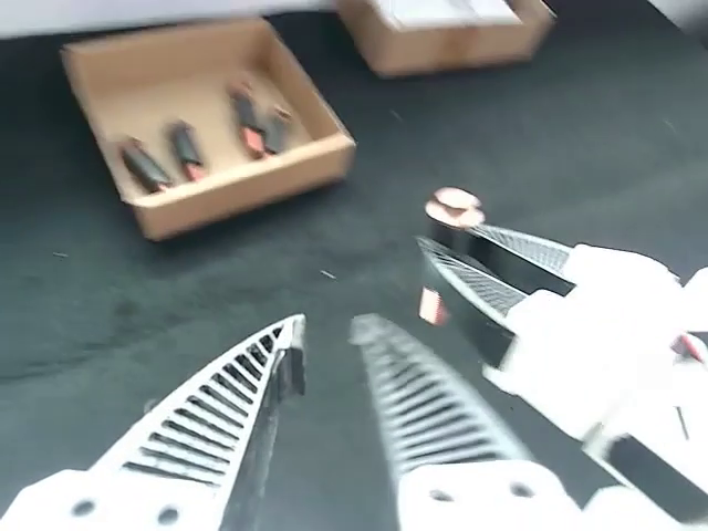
Query: What is the distance between the camera and pixel (449, 112)? Answer in a sentence.
Result: The z-distance from the camera to pixel (449, 112) is 52.3 centimeters.
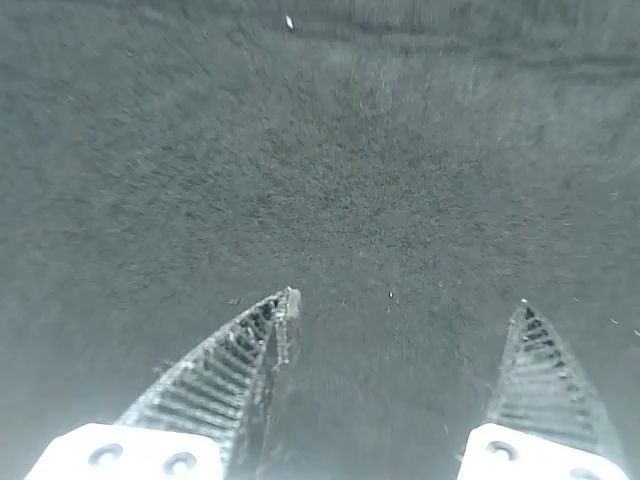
Query: What is the distance between the camera and pixel (330, 178)? Answer in a sentence.
Result: The z-distance from the camera to pixel (330, 178) is 20.3 centimeters.
